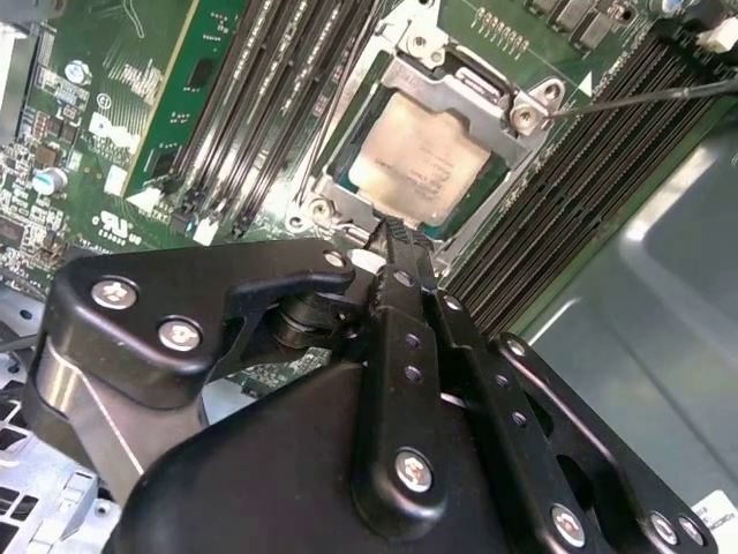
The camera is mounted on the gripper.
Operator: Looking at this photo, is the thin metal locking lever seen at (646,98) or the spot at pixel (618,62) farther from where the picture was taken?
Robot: the spot at pixel (618,62)
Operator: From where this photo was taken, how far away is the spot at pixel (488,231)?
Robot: about 7.6 inches
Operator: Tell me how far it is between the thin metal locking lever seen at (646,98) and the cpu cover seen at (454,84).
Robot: about 2.3 inches
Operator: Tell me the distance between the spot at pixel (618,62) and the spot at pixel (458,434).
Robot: about 5.9 inches
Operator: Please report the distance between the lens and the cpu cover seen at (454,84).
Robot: about 6.2 inches
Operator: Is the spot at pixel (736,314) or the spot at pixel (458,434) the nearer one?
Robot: the spot at pixel (458,434)
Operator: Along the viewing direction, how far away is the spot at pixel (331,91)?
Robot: about 6.5 inches
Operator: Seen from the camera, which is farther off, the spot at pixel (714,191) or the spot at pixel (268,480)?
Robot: the spot at pixel (714,191)
